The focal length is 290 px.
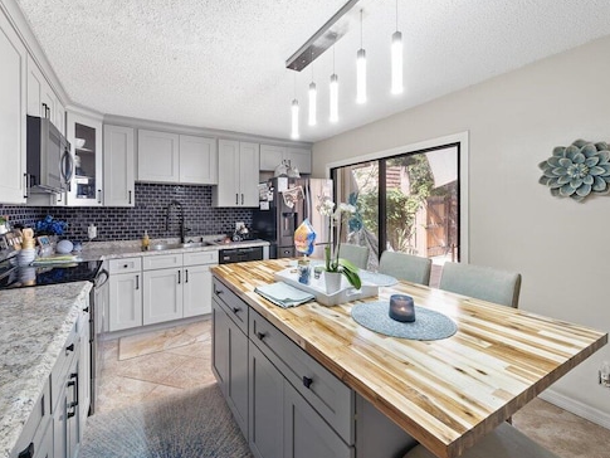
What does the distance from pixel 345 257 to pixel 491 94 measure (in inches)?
68.9

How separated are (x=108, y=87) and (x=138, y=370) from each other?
2.40m

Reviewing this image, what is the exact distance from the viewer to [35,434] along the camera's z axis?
2.39 ft

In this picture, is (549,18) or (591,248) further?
(591,248)

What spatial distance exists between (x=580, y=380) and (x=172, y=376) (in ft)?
9.44

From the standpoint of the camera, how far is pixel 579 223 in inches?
82.9

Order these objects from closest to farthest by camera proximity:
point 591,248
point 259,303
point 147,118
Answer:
point 259,303, point 591,248, point 147,118

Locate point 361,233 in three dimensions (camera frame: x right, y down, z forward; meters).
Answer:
(0.69, 0.05, 3.83)

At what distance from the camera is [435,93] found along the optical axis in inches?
107

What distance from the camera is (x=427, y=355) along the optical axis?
98 cm

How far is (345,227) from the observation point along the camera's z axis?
4034mm

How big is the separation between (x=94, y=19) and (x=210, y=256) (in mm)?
2443

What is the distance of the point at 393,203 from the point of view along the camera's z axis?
3.53 metres

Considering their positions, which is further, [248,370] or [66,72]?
[66,72]

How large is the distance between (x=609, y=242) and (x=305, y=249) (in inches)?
73.4

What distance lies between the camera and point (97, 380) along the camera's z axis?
2.06 metres

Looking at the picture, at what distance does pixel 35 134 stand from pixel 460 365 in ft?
7.36

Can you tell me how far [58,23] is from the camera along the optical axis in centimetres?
143

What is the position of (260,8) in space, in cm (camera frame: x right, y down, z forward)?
(-24, -114, 144)

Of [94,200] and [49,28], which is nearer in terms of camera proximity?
[49,28]

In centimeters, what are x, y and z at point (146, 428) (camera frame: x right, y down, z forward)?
(-100, 124, 172)

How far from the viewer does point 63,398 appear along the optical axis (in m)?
1.03

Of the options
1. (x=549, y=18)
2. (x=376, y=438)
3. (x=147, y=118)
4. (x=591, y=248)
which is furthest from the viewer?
(x=147, y=118)
